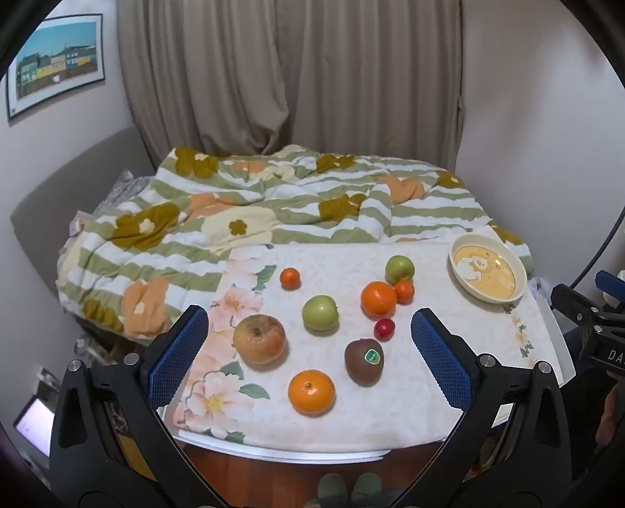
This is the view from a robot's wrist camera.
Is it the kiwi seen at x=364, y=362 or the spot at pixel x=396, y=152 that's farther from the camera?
The spot at pixel x=396, y=152
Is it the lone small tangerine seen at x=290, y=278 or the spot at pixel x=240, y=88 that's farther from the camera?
The spot at pixel x=240, y=88
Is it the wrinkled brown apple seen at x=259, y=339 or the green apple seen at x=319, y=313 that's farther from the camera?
The green apple
